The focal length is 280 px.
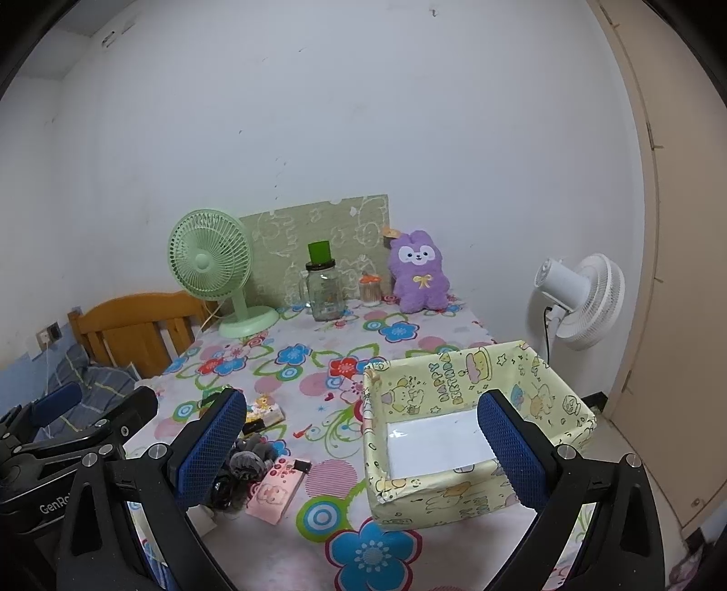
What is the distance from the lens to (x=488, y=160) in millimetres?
644

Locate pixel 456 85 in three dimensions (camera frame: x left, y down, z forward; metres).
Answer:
(-0.267, -0.631, 0.560)

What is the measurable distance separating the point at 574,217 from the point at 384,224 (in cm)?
64.1

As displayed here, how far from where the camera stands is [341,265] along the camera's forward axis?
76.6 centimetres

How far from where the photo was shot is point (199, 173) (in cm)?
65.6

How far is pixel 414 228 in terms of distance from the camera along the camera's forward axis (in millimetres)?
724

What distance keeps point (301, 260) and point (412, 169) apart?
39.4 cm

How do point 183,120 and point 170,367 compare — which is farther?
point 183,120

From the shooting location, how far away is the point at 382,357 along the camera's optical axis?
487 millimetres

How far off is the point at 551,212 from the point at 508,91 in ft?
1.31

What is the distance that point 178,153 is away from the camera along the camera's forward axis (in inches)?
24.52

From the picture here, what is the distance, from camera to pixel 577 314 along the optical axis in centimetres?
59.0

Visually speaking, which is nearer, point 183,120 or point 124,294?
point 183,120

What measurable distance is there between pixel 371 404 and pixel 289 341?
1.262ft

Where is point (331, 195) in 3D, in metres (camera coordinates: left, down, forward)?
(0.077, -0.307, 0.695)

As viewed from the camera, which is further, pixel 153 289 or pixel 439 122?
pixel 153 289

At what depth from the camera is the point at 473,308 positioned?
31.57 inches

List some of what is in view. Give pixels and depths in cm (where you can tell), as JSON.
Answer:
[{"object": "white floor fan", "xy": [577, 300], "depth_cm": 58.6}, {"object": "yellow cartoon-print box", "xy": [473, 432]}]
